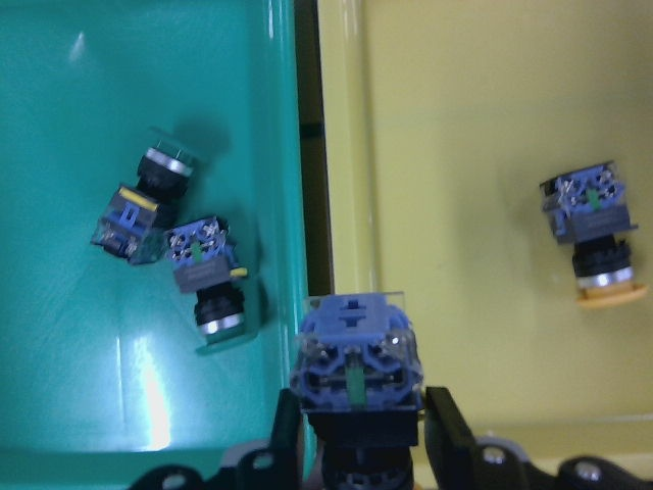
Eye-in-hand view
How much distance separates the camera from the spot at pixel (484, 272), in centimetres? Looks like 29.3 cm.
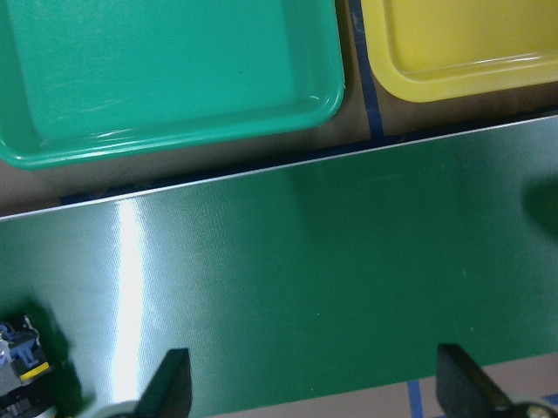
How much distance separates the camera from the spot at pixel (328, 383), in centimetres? Looks like 25.9 cm.
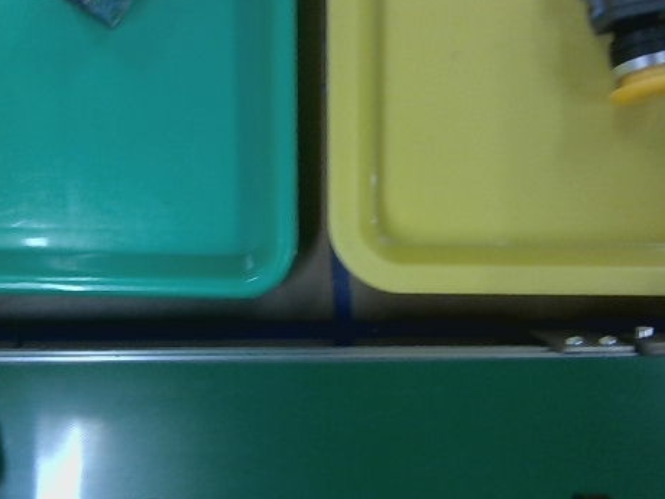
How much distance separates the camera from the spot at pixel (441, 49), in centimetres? Looks like 35.0 cm.
